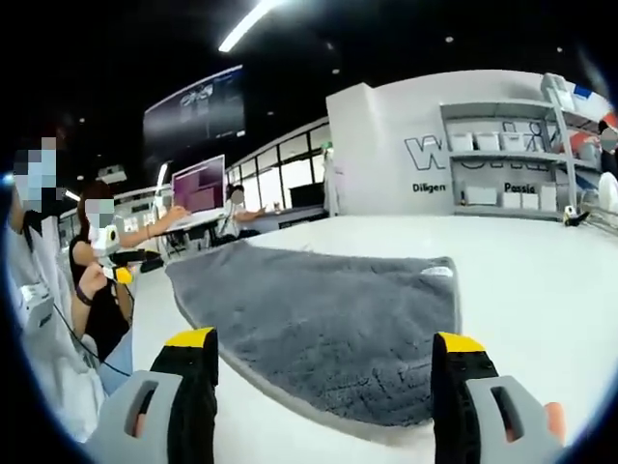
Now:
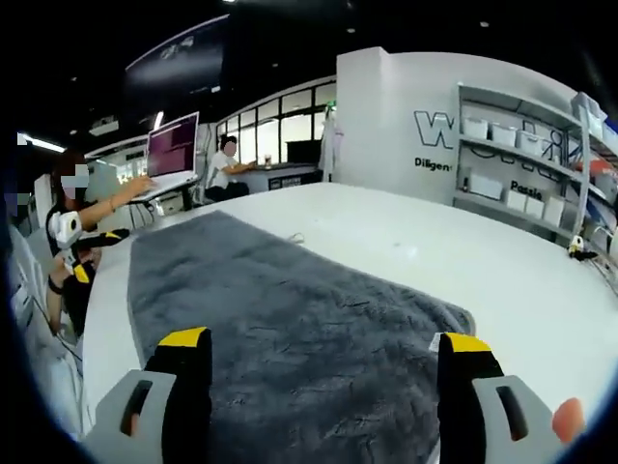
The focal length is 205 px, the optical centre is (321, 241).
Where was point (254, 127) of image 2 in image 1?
[255, 176]
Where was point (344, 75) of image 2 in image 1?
[335, 116]
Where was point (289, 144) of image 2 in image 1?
[291, 190]
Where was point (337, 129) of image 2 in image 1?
[336, 168]
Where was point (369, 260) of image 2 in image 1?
[394, 252]
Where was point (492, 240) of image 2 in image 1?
[491, 228]
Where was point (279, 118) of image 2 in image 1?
[279, 165]
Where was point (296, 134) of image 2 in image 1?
[298, 180]
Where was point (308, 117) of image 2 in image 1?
[307, 161]
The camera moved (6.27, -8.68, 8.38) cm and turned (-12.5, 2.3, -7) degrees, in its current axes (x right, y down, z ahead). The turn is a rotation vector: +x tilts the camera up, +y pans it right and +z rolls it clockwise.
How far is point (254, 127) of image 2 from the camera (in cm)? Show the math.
Same point in image 1: (255, 176)
Lens distortion: too large to triangulate
Depth by eye ≈ 459.4 cm
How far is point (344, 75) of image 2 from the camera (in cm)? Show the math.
Same point in image 1: (335, 116)
Lens distortion: too large to triangulate
Depth by eye ≈ 217.0 cm
